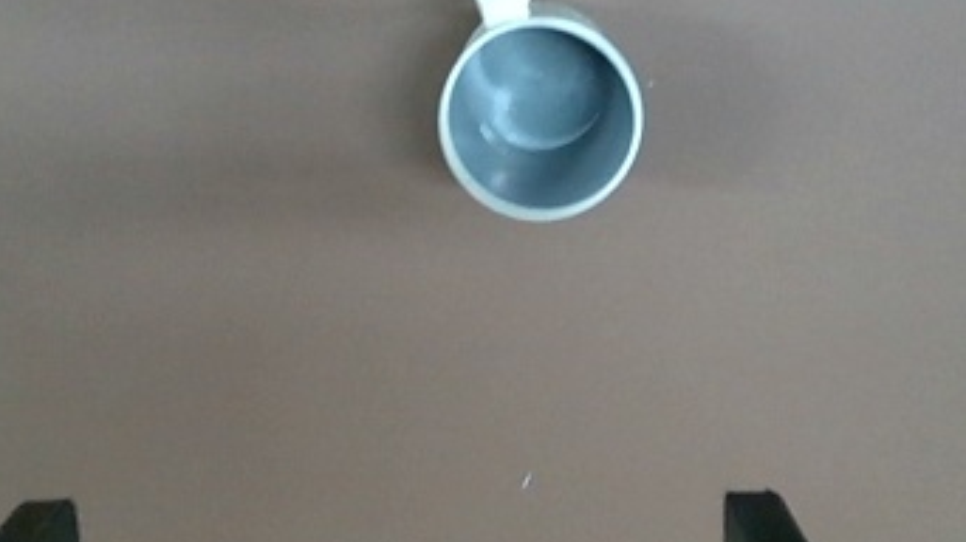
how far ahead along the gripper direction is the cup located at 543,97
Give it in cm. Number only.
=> 36.6
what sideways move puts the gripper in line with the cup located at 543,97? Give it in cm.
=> right 4.5
